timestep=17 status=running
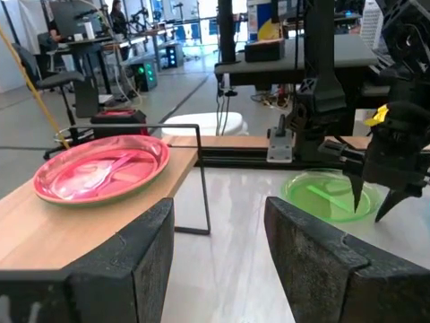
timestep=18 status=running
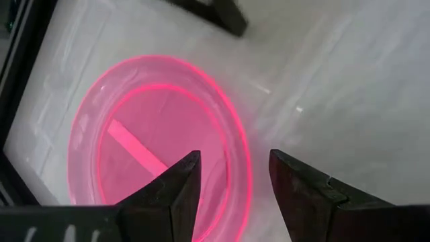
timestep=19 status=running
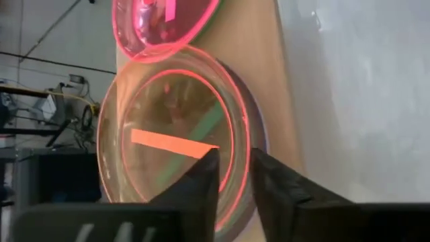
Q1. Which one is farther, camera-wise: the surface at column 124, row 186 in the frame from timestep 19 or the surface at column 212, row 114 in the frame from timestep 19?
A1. the surface at column 124, row 186 in the frame from timestep 19

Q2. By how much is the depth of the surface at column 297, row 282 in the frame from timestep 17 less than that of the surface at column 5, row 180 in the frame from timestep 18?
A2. 6.9 in

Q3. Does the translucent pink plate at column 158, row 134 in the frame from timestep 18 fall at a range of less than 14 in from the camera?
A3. yes

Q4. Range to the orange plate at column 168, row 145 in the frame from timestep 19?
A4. roughly 7.6 in

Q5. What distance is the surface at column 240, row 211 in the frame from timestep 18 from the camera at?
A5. roughly 5.9 in

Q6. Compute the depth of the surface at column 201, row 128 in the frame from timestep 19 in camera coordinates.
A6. roughly 6.9 in

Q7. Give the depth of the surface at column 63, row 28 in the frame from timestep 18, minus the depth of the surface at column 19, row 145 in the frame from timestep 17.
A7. -109.9 in

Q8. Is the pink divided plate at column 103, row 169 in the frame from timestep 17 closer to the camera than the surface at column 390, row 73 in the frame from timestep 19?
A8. no

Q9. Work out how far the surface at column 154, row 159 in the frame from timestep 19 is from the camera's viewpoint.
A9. roughly 7.9 in

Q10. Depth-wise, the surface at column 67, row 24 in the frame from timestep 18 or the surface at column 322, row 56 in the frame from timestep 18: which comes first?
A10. the surface at column 322, row 56 in the frame from timestep 18

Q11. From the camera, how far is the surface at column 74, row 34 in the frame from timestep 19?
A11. roughly 101.8 in

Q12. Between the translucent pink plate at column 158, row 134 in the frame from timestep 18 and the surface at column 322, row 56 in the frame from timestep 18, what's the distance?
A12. roughly 5.1 in

